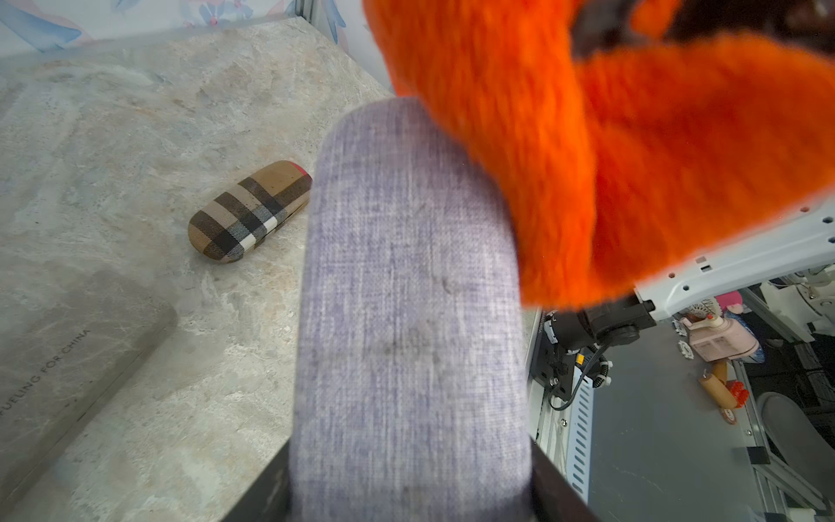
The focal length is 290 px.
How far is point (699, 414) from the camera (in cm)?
56.6
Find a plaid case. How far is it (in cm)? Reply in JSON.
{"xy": [233, 223], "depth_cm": 31.3}
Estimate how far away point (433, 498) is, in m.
0.060
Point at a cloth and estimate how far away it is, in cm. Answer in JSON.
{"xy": [410, 437], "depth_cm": 6.3}
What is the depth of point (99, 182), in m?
0.310
